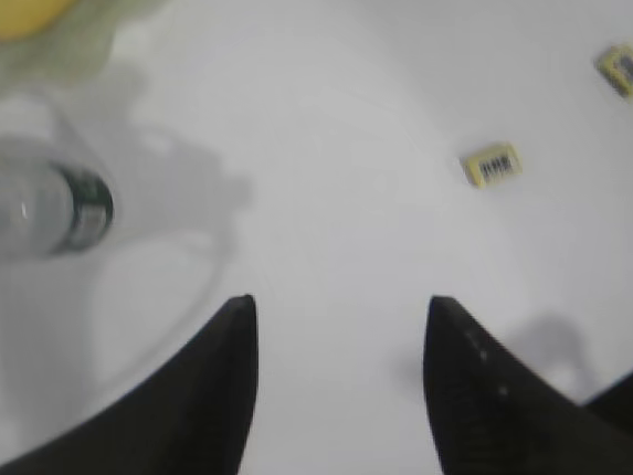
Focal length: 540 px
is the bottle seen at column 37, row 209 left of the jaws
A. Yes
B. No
A. Yes
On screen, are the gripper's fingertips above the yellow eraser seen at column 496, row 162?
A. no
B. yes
A. no
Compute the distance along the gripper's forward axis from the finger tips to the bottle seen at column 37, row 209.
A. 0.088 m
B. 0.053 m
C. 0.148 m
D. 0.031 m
C. 0.148 m
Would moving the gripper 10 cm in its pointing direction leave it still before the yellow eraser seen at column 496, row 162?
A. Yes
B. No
A. Yes
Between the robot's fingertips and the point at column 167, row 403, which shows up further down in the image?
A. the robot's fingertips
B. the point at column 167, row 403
B. the point at column 167, row 403
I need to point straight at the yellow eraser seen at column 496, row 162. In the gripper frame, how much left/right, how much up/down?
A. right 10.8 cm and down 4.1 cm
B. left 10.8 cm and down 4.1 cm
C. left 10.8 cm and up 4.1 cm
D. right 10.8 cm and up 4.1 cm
A. right 10.8 cm and down 4.1 cm
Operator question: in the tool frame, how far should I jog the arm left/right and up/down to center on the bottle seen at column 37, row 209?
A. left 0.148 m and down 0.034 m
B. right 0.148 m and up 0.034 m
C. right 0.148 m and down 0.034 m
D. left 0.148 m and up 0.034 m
A. left 0.148 m and down 0.034 m
